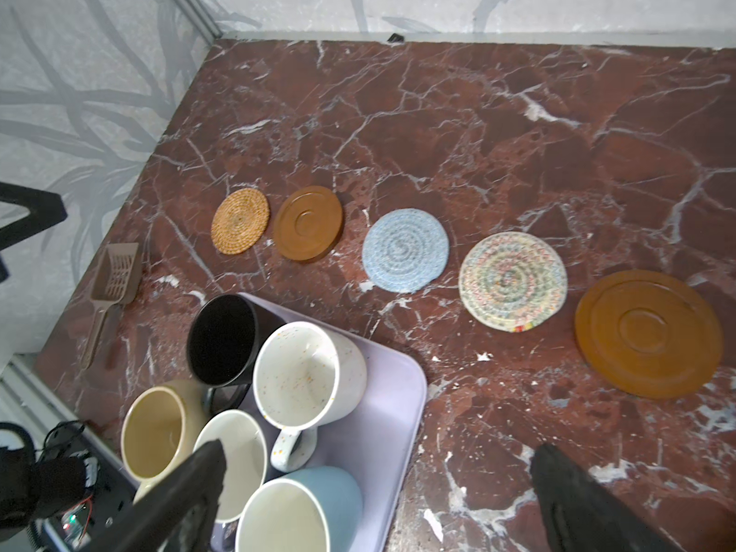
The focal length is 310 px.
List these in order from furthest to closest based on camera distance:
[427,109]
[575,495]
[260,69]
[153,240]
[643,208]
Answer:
1. [260,69]
2. [153,240]
3. [427,109]
4. [643,208]
5. [575,495]

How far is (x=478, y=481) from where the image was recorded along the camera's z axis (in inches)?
11.70

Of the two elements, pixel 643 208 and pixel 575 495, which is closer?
pixel 575 495

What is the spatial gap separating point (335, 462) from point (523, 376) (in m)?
0.218

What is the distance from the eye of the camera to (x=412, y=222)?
394mm

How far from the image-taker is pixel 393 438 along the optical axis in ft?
1.085

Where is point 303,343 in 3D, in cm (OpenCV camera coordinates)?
(-7.2, 7.1, 35.1)

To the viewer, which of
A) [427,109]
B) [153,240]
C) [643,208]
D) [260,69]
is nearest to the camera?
[643,208]

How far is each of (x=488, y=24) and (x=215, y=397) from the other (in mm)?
615

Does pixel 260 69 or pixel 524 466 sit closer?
pixel 524 466

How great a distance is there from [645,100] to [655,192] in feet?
0.362

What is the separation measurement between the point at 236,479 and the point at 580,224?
0.451 metres

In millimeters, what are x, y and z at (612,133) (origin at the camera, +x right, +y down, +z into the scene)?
(278, -152, 351)

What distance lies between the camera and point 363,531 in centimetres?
31.4

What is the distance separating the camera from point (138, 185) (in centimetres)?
62.1

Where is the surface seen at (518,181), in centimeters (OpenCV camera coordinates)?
(18.0, -10.5, 37.0)

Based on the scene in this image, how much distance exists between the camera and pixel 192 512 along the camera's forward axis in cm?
7.8

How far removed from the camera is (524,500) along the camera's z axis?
28.1 centimetres

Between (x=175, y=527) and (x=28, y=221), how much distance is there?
0.698 ft

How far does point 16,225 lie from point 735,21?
0.689 meters

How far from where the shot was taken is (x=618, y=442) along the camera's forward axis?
0.891ft

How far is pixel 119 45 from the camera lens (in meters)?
0.601
